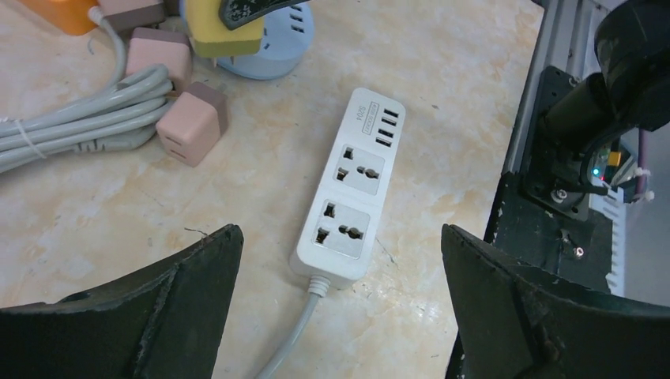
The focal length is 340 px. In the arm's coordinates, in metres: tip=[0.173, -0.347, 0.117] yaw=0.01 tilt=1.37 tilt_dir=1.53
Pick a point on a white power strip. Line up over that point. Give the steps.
White power strip: pixel (331, 254)
Going straight down, the gripper lands at: (312, 279)
Error right in the image ≈ 0.009 m
Error up in the image ≈ 0.014 m
Image right, in the arm's axes = (cos(yaw), sin(yaw)) = (cos(0.01), sin(0.01)) = (1.000, 0.010)
Image up, in the arm's axes = (-sin(yaw), cos(yaw)) = (-0.010, 1.000)
Move = error right * image right + error up * image up = 0.009 * (1.000, 0.010) + 0.014 * (-0.010, 1.000) = (0.009, 0.014) m
Goal = tip + move = (0.173, -0.347) + (0.009, 0.014) = (0.182, -0.333) m
Length of the move = sqrt(0.009^2 + 0.014^2) = 0.017 m
Lined up to begin with (within 0.02 m)? 0.017 < 0.02, so yes
